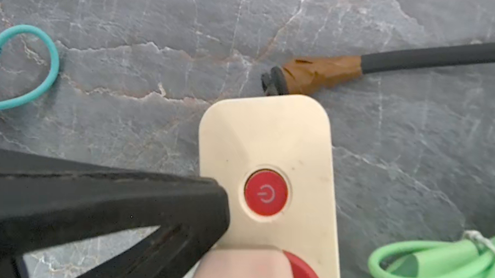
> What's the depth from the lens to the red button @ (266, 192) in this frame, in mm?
125mm.
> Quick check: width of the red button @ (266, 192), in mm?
15mm.
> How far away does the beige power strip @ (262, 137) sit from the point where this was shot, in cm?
12.7cm.
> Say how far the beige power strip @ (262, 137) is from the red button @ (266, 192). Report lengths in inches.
0.7in.
